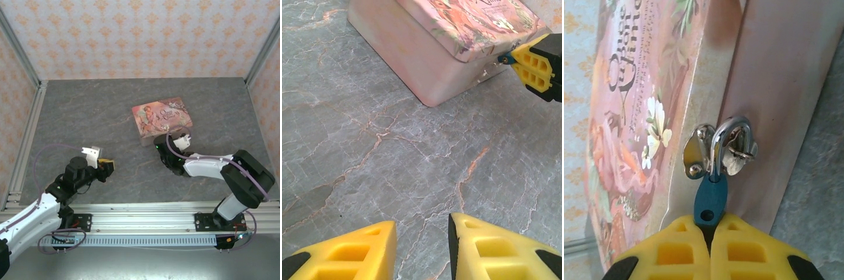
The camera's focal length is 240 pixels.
How far away does the padlock located at (710, 200) sit from the point where this was shot?
A. 3.8 cm B. 18.0 cm C. 8.3 cm D. 39.4 cm
C
Does the hasp located at (696, 154) lie farther from the camera than pixel (749, 163)?
A. No B. Yes
A
how far is it the padlock located at (710, 200) to the hasp located at (696, 154)
A. 1.8 cm B. 3.0 cm
A
What's the 3D distance pixel (838, 264) to pixel (678, 124)?
A. 5.3 cm B. 11.2 cm
B
Pixel (799, 48) and pixel (584, 251): how much farther off is the second one?
A. 64.7 cm B. 10.4 cm C. 19.2 cm D. 35.2 cm
A
How far would I have to move to get from pixel (762, 160) to pixel (726, 65) in a straight line?
A. 3.7 cm B. 2.5 cm C. 5.5 cm
C
Find the real distance, not the image one, between pixel (584, 251) and pixel (799, 48).
A. 85.8 cm B. 182.8 cm
A
